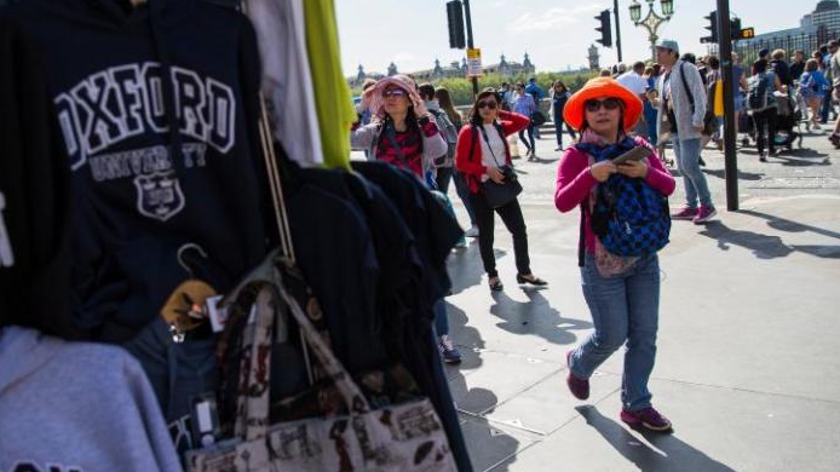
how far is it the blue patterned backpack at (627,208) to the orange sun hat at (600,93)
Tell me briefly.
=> Around 1.9 feet.
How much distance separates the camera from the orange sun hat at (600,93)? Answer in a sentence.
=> It's roughly 13.9 feet from the lens.
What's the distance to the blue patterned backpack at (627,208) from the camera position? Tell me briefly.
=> About 13.6 feet from the camera.
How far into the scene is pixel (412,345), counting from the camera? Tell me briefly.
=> About 8.5 feet from the camera.
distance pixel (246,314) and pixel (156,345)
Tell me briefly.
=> About 0.9 feet, straight-line.
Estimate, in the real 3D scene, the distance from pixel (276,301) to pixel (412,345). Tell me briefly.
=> 1.4 feet or so.
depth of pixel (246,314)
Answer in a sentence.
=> Its depth is about 8.1 feet.
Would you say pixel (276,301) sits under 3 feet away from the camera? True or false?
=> False
